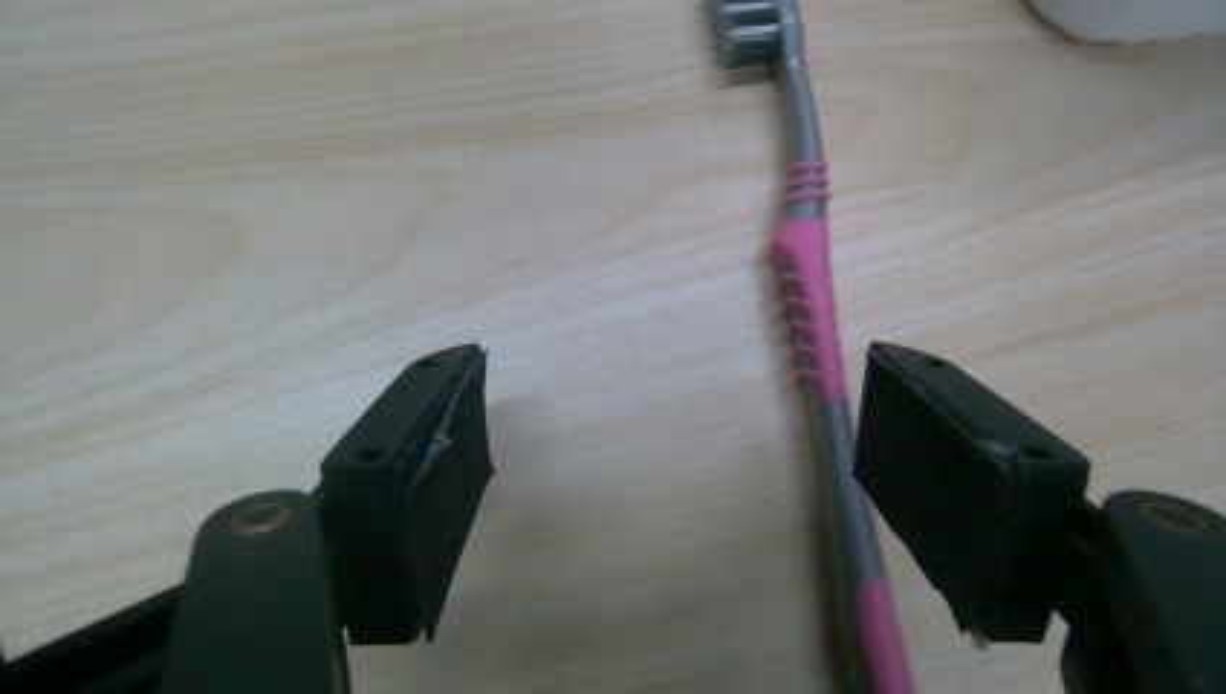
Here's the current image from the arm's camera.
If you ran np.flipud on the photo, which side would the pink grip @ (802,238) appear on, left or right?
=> Right.
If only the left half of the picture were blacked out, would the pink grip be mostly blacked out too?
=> No.
